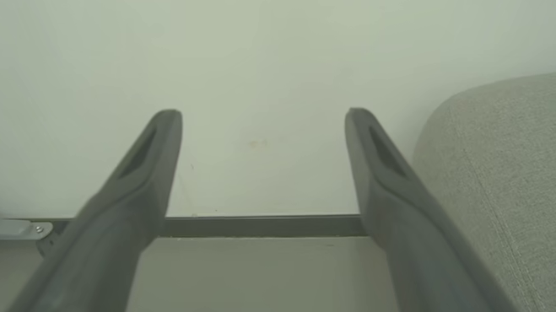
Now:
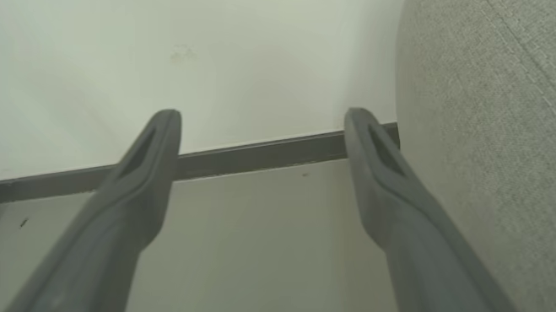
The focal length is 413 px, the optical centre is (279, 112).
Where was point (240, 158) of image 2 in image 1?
[282, 225]
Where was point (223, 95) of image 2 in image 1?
[281, 176]
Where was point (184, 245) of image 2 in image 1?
[233, 287]
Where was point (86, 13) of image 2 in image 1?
[203, 109]
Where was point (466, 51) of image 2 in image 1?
[449, 176]
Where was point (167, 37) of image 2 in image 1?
[253, 132]
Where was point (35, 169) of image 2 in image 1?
hidden
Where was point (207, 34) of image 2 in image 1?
[282, 134]
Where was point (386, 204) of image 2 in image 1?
on the gripper
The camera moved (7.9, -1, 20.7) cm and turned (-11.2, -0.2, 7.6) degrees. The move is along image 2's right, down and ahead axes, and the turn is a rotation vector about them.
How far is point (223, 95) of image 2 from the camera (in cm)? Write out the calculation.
Same point in image 1: (281, 176)
Lens distortion: small
With the camera's turn undone = (281, 176) rotated by (11.2, 0.2, -7.6) degrees = (285, 94)
Disparity in x = 285 - 223 = 62 px
Pixels from centre = 285 - 279 = 6 px
Depth = (focal length × move right - pixels from centre × move ahead) / disparity = (413 × 7.9 - 6 × 20.7) / 62 = (3262.7 - 124.2) / 62 = 3138.5 / 62 = 50.6 cm
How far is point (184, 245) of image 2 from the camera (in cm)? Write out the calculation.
Same point in image 1: (233, 287)
Lens distortion: small
With the camera's turn undone = (233, 287) rotated by (11.2, 0.2, -7.6) degrees = (254, 202)
Disparity in x = 254 - 184 = 70 px
Pixels from centre = 254 - 279 = -25 px
Depth = (focal length × move right - pixels from centre × move ahead) / disparity = (413 × 7.9 - (-25) × 20.7) / 70 = (3262.7 - (-517.5)) / 70 = 3780.2 / 70 = 54.0 cm
